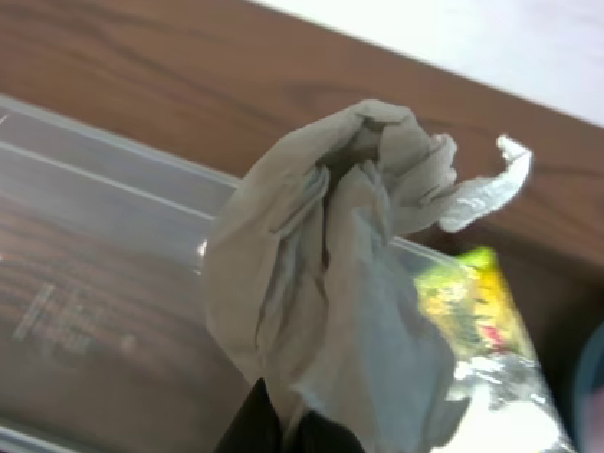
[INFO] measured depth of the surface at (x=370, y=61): 443 mm
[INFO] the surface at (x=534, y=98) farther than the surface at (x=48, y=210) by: 178 mm
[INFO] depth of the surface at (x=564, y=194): 413 mm
